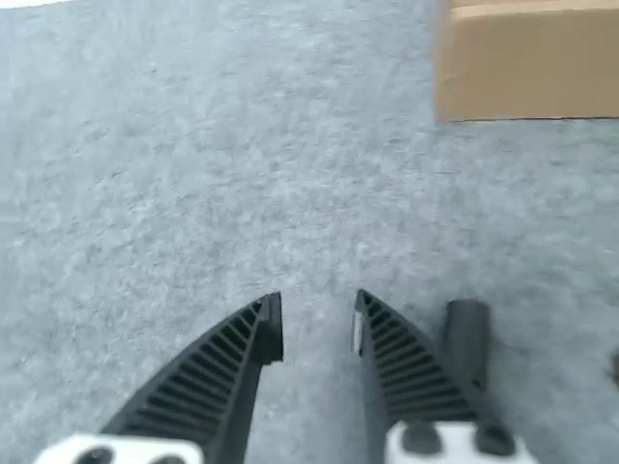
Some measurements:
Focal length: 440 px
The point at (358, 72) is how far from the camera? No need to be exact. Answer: 21 cm.
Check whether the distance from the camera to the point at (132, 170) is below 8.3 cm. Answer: No.
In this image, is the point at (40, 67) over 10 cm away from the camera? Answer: Yes.
